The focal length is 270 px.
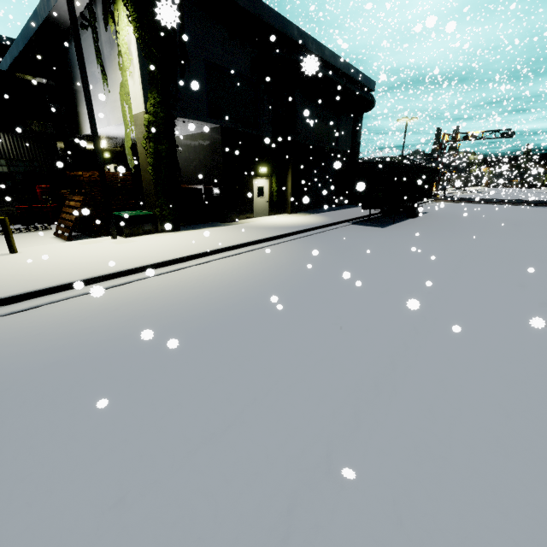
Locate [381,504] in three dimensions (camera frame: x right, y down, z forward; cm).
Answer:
(90, 193, 229)

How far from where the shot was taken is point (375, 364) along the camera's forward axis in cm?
404

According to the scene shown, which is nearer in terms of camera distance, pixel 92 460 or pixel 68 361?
pixel 92 460

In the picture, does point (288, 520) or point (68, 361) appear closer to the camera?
point (288, 520)

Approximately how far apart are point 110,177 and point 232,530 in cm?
1346

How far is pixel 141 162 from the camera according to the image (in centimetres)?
1203

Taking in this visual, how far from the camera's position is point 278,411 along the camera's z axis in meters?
3.21

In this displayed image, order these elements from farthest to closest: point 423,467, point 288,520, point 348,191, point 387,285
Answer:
point 348,191 → point 387,285 → point 423,467 → point 288,520

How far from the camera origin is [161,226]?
41.0 feet

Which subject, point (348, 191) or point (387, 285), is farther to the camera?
point (348, 191)

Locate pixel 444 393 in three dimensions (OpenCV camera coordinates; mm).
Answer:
(2195, 1538, 3504)

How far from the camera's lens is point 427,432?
9.68 ft

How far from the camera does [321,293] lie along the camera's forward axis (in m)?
6.59

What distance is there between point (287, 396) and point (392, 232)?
42.7 ft

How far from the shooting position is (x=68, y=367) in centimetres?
396

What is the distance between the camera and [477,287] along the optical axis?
701 cm

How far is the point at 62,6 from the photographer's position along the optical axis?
12664 millimetres

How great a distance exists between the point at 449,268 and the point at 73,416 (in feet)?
31.6

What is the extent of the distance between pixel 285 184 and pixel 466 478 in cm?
1883

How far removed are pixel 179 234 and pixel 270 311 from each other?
822 centimetres

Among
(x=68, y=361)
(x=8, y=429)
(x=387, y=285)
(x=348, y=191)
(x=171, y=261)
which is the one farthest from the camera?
(x=348, y=191)

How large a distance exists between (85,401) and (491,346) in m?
6.00

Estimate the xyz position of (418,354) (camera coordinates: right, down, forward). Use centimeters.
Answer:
(227, 127, 429)
